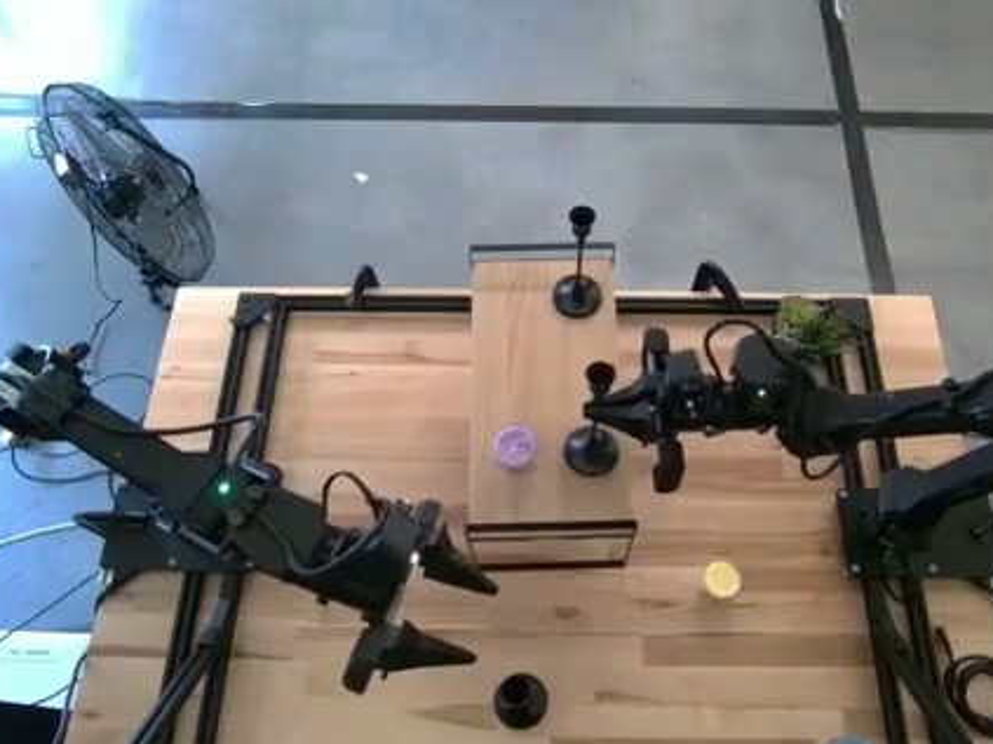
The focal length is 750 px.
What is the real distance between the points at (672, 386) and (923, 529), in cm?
39.3
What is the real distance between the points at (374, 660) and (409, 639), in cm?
3.9
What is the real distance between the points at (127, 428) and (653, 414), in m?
0.514
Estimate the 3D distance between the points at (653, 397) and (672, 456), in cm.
9.2
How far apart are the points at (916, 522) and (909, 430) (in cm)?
20.0
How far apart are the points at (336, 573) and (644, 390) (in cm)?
38.9
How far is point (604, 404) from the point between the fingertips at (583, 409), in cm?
2.4
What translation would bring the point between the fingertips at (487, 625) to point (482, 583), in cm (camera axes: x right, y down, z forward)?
-0.6, -3.3, 2.1
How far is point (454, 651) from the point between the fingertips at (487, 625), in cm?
4.6
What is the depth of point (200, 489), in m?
0.629
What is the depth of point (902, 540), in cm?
92.2
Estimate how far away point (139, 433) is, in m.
0.646
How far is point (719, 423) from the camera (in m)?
0.826
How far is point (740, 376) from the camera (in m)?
0.767
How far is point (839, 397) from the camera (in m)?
0.797
